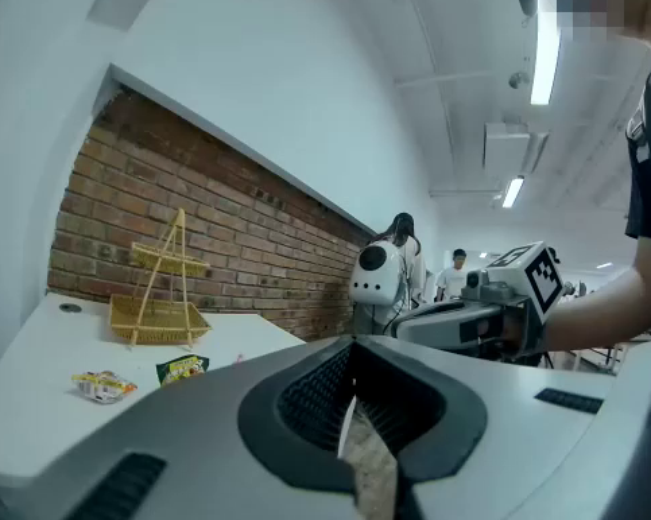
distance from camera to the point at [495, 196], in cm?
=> 294.2 cm
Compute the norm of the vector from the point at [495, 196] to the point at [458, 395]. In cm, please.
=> 443.7 cm
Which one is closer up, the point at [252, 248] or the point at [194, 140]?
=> the point at [194, 140]
